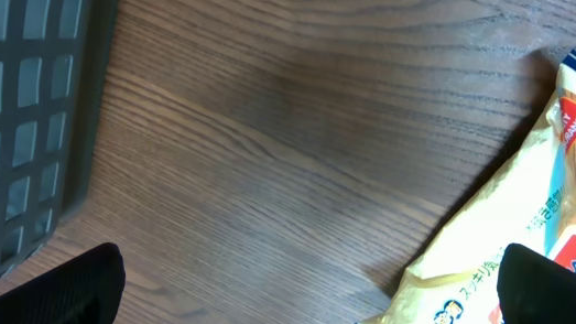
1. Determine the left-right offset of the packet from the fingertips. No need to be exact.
Right by 6 inches
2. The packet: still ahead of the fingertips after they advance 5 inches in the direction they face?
No
